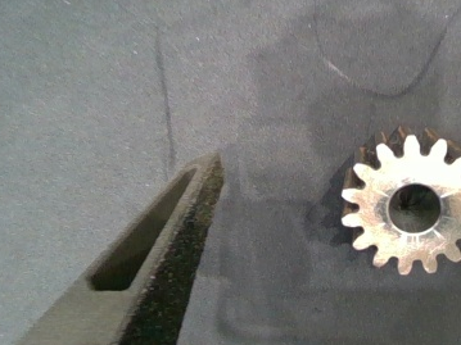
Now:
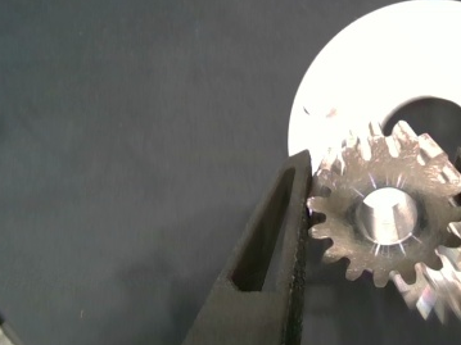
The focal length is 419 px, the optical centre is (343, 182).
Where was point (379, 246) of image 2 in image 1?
moved
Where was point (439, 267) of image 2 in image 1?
moved
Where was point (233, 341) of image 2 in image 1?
on the gripper
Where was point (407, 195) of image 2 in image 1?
moved
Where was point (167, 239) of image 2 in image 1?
out of view
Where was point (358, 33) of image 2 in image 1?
out of view
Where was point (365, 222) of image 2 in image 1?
moved
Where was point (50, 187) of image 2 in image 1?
out of view
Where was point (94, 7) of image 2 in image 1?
out of view
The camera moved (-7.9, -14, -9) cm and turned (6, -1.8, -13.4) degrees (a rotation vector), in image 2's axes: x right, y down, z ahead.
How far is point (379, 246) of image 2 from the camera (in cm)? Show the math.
Match in image 1: it moved, so can't triangulate
Depth ≈ 10.7 cm
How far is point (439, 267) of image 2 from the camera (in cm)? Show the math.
Match in image 1: it moved, so can't triangulate
Depth ≈ 10.7 cm
